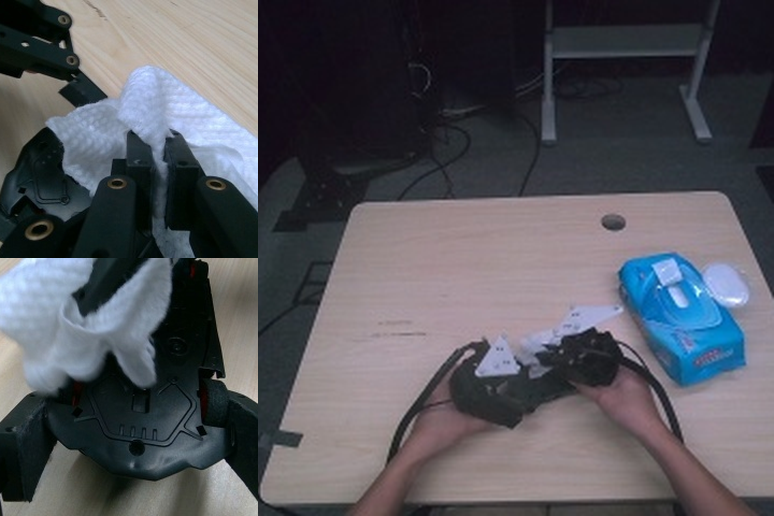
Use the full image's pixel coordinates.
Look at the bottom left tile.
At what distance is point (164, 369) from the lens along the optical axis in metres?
0.08

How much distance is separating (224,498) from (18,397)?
0.388 feet

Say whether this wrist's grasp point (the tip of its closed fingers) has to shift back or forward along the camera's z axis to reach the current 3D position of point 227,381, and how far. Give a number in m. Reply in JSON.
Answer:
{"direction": "forward", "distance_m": 0.026}

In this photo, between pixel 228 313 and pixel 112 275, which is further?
pixel 228 313

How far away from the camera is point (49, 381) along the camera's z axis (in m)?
0.07

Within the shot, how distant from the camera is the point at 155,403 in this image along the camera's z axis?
77 millimetres

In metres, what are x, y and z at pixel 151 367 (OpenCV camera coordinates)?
(0.006, -0.006, 0.069)

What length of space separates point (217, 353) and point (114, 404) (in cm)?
4.3

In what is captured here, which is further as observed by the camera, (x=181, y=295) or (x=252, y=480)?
(x=181, y=295)

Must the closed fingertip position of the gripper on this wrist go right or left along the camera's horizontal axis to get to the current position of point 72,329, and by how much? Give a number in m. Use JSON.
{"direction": "left", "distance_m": 0.019}

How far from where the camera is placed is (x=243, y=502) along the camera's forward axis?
0.11 metres

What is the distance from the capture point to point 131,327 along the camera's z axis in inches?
2.60

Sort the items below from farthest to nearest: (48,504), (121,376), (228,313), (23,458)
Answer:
(228,313) → (48,504) → (121,376) → (23,458)

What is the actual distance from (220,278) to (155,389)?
0.15 meters

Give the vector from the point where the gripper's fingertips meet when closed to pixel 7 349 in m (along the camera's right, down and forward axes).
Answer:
(-0.083, -0.031, 0.036)

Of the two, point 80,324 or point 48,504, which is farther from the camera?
point 48,504

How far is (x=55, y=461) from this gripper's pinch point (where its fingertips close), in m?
0.05

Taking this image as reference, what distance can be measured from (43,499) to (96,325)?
85mm

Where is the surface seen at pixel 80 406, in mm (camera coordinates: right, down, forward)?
(-16, 7, 76)

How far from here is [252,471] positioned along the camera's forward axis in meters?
0.07

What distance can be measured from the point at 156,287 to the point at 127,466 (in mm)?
51

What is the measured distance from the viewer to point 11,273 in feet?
0.21

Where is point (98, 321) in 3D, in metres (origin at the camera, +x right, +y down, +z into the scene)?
(-0.009, -0.019, 0.068)

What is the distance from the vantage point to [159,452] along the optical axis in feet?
0.23

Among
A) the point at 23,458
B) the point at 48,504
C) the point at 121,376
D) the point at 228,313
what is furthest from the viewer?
the point at 228,313

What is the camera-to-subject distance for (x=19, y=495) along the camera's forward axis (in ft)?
0.20

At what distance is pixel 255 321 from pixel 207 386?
110 mm
